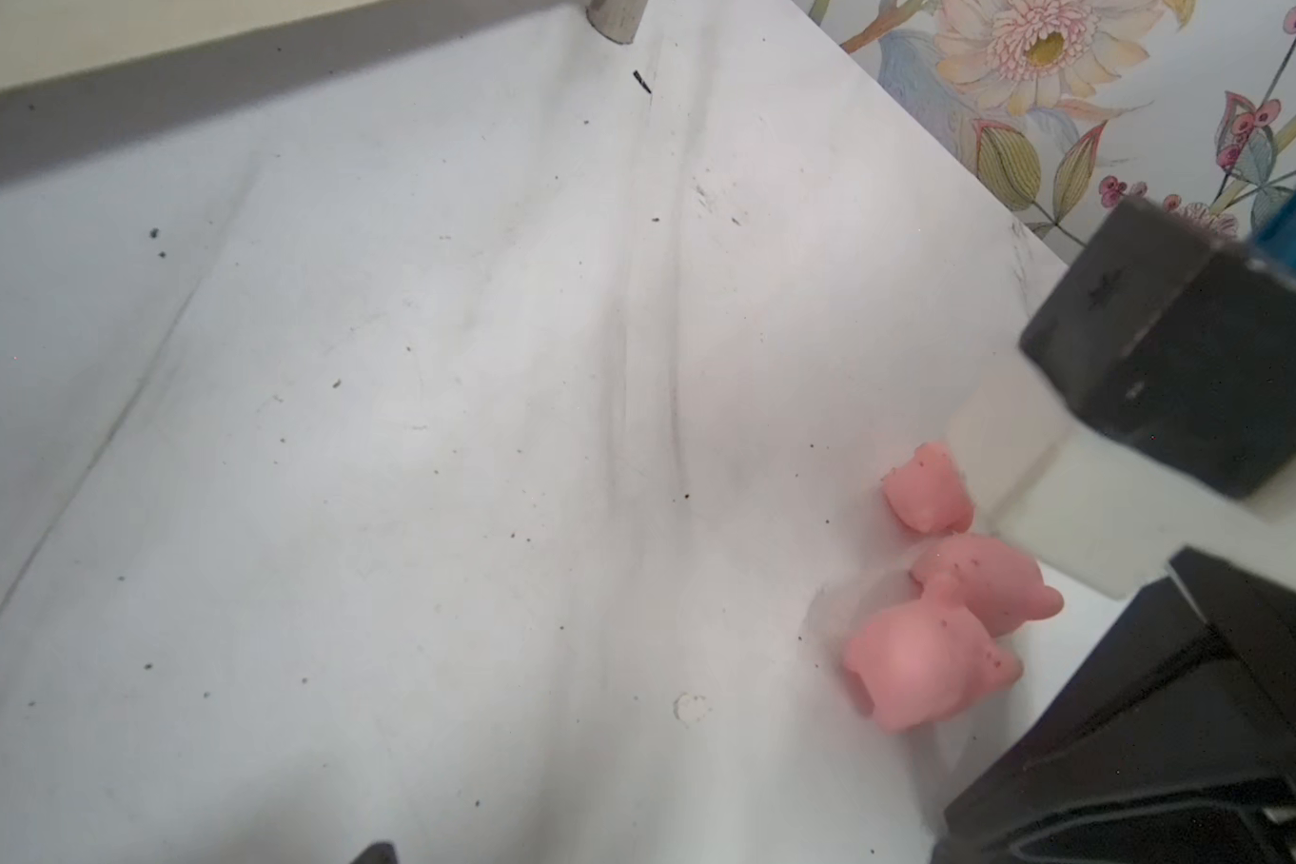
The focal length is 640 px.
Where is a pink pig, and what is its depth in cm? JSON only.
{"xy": [927, 663], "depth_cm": 16.6}
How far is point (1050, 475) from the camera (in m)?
0.086
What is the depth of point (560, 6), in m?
0.291
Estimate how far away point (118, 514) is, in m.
0.122
